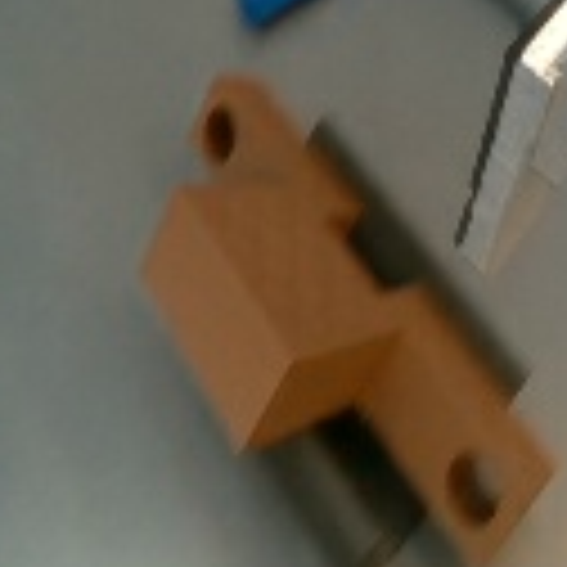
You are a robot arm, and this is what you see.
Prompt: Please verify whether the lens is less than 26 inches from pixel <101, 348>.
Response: yes

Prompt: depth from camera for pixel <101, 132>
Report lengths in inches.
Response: 13.9 inches from the camera.

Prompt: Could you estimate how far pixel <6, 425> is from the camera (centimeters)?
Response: Somewhere near 29.2 centimeters.

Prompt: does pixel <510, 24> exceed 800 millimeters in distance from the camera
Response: no

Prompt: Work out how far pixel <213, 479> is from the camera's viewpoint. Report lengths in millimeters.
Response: Roughly 285 millimeters.

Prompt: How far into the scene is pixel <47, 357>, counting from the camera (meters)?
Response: About 0.304 meters.

